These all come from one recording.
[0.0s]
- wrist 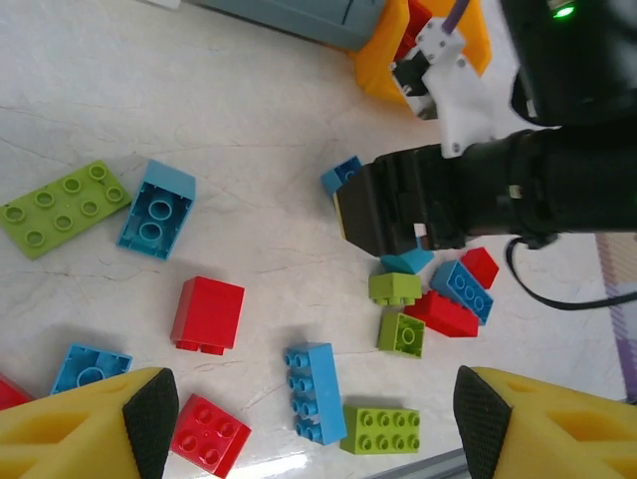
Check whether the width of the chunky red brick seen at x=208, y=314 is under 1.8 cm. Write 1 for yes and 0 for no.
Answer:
0
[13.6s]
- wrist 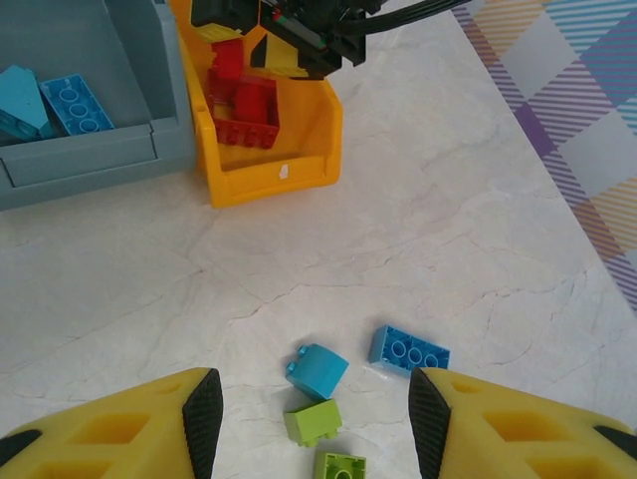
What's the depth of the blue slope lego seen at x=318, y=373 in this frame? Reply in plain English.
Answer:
Roughly 28.6 cm.
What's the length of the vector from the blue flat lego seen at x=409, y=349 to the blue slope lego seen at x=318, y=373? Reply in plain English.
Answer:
About 8.7 cm.
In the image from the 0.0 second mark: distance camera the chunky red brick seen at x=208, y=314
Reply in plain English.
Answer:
About 23.2 cm.
